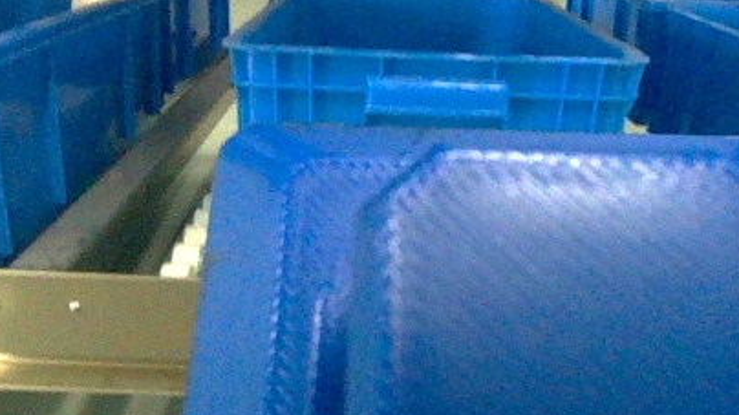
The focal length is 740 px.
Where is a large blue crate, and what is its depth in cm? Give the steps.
Position in the image: (553, 74)
Endpoints: (231, 53), (644, 62)
Span in pixels = √((644 − 231)² + (62 − 53)²) = 413 px
True span ≈ 30.0 cm
Depth = focal length × true span ÷ span in pixels = 740 × 30.0 ÷ 413 = 53.8 cm
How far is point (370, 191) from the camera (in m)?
0.074
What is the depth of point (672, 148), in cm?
7.3
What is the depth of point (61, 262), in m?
0.527
